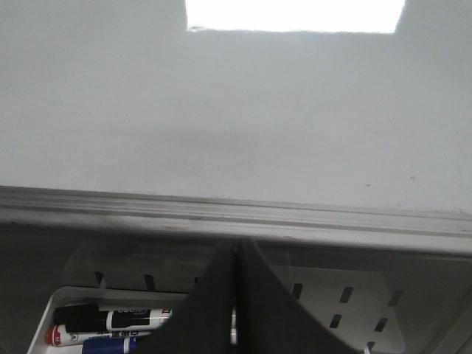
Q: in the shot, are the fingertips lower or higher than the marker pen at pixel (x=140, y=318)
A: In the shot, the fingertips appear higher than the marker pen at pixel (x=140, y=318).
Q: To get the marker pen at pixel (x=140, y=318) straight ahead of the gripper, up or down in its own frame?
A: It's down in the gripper's frame.
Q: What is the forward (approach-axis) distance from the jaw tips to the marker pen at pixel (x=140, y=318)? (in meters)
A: 0.123 m forward.
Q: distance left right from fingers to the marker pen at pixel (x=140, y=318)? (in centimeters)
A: My estimate is 7.4 cm to the left.
